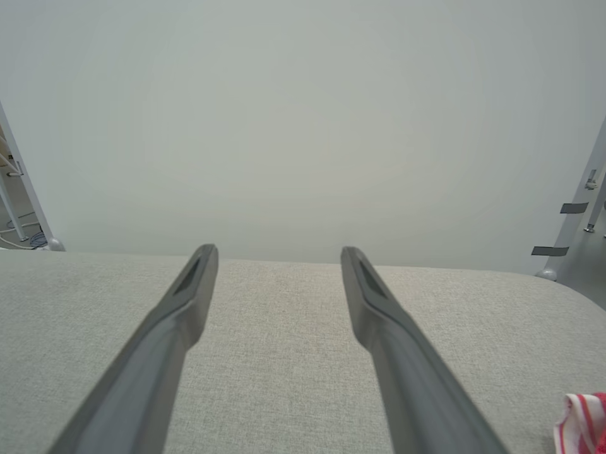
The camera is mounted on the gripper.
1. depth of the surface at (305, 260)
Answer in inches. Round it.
28 in.
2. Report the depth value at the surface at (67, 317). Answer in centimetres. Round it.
32 cm.
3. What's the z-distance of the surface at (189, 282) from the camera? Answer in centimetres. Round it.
9 cm.
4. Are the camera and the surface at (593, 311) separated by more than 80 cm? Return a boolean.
False
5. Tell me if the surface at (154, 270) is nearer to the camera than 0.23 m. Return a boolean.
False
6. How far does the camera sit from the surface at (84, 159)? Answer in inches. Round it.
25 in.
